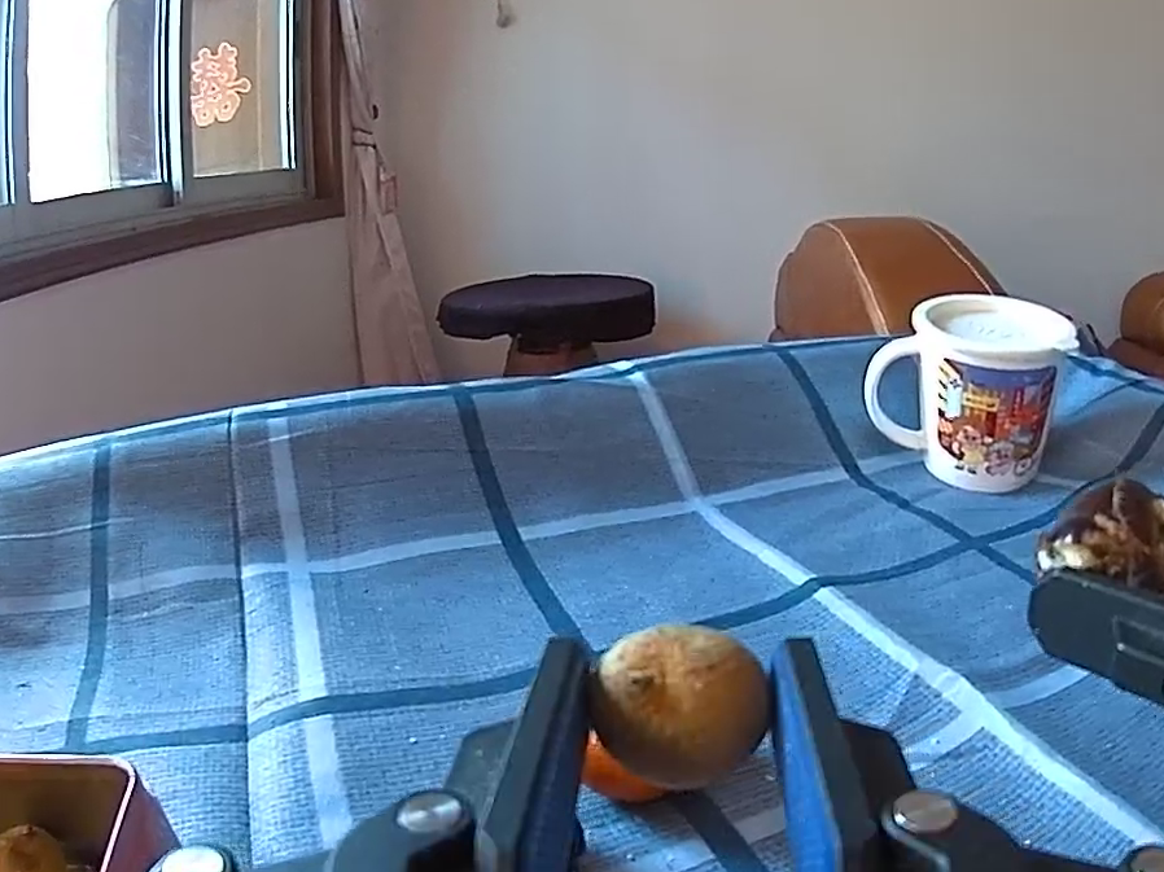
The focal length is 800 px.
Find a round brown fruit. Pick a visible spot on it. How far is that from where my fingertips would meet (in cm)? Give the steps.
Where the fingertips would meet: pixel (675, 669), depth ~ 13.1 cm
Round brown fruit: pixel (682, 706), depth ~ 10.8 cm
Ahead = object depth - fingertip depth = 10.8 - 13.1 = -2.3 cm
Right of the fingertips ~ 0.1 cm
Down from the fingertips ~ 0.0 cm
Distance = sqrt(ahead**2 + right**2 + down**2) = sqrt((-2.3)**2 + 0.1**2 + 0.0**2) = 2.3 cm
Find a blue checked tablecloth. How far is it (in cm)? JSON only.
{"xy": [390, 561], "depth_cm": 35.3}
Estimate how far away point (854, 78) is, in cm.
223.5
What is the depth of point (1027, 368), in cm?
40.3
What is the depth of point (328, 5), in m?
1.886
